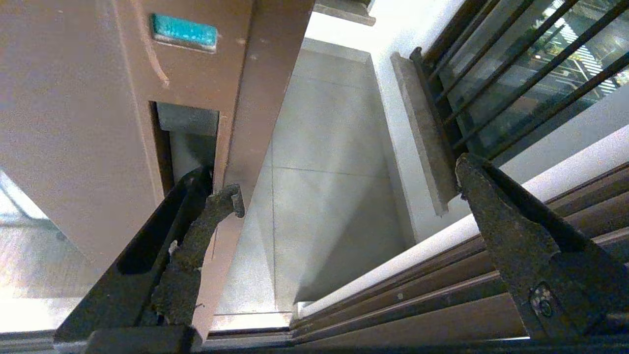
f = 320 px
Q: Depth of pixel [463, 147] from the viewer? (Unit: meters)
A: 1.12 metres
Q: What's the depth of pixel [306, 54] in this frame? (Unit: meters)
A: 1.54 metres
Q: Give an estimate of the distance between pixel [463, 147] and pixel [306, 54]. (Unit: meters)
A: 0.87 metres
